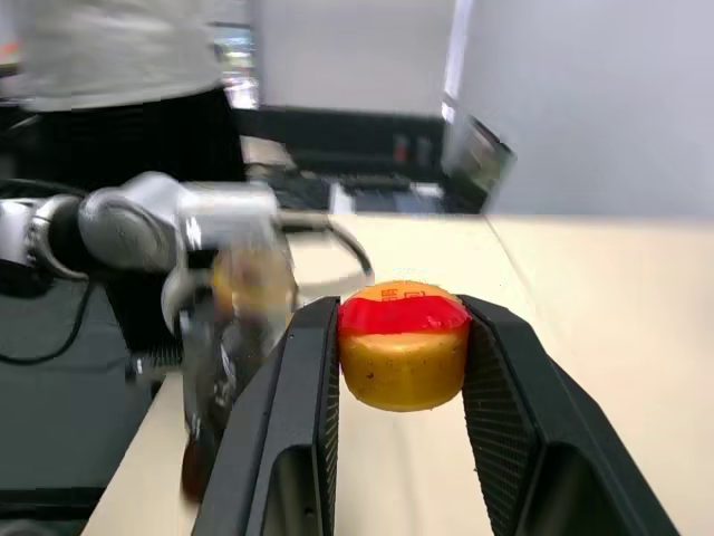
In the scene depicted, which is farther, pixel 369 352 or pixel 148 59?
pixel 148 59

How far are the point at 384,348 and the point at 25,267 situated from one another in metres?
0.33

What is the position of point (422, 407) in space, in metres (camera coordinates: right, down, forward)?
(0.013, 0.027, 0.085)

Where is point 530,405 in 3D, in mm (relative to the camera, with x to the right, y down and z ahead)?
(26, 20, 63)

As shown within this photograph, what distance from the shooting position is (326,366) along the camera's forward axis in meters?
0.07

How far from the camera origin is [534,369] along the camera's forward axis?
69 millimetres

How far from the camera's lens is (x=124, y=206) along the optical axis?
28.8cm

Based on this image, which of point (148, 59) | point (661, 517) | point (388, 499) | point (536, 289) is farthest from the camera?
point (148, 59)

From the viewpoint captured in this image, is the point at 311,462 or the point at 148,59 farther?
the point at 148,59

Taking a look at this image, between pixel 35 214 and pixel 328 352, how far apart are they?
317 millimetres

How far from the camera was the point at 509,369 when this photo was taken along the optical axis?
7.0cm

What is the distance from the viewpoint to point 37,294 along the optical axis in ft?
1.06

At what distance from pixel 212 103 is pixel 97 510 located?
78.6 cm

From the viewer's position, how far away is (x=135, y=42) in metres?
0.75

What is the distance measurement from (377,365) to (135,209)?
26.4cm

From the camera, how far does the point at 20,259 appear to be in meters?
0.30

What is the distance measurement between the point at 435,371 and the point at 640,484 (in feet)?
0.12

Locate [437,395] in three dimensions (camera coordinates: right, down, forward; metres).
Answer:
(0.016, 0.024, 0.085)

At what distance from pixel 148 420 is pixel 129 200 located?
6.97 inches

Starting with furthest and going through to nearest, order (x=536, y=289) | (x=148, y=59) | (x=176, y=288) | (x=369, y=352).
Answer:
(x=148, y=59) > (x=536, y=289) > (x=176, y=288) > (x=369, y=352)

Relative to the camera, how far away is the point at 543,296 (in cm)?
51.6

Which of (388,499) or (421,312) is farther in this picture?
(388,499)

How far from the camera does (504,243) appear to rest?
0.62m
